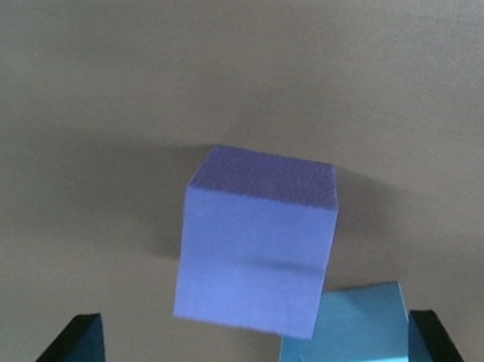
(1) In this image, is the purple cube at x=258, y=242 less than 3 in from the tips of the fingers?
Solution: Yes.
